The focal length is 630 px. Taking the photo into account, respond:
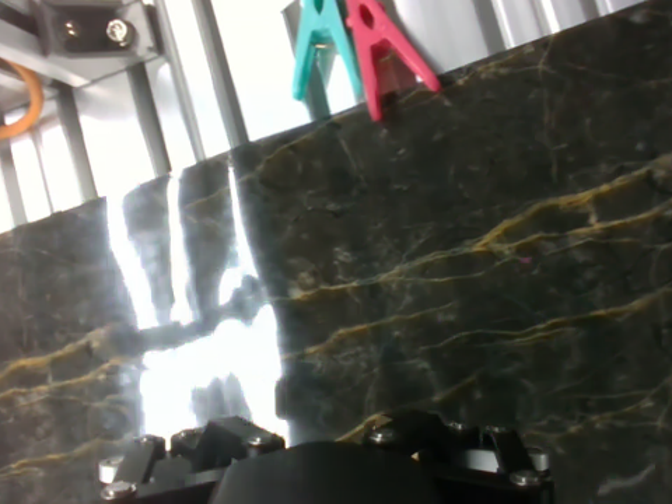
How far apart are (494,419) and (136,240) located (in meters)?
0.178

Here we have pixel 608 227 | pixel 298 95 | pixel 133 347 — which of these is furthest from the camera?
pixel 133 347

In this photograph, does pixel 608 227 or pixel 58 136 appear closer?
pixel 608 227

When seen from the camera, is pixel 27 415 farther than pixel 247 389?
Yes

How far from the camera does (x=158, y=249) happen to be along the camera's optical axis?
0.293 meters

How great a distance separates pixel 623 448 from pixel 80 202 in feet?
0.856

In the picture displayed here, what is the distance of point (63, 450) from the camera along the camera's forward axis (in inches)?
11.92

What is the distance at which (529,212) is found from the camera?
25.7cm

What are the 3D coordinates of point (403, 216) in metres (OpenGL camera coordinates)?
(0.029, 0.015, -0.268)

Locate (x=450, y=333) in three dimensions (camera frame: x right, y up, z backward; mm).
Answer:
(47, -34, -263)

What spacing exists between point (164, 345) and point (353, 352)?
89 millimetres

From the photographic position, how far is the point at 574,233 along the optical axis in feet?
0.829

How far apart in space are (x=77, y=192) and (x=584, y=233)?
23.0cm

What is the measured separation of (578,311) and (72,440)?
236 millimetres

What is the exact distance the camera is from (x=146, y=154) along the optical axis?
296 millimetres

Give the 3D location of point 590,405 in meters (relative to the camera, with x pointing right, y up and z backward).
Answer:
(0.100, -0.060, -0.251)

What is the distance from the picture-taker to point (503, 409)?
0.848 feet

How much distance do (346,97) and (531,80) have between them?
7.7cm

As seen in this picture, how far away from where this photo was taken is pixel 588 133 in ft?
0.826

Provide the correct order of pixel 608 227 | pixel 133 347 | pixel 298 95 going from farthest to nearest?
pixel 133 347, pixel 298 95, pixel 608 227

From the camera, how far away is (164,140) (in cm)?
29.4

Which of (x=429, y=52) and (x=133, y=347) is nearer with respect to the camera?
(x=429, y=52)

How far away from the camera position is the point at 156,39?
29.6cm
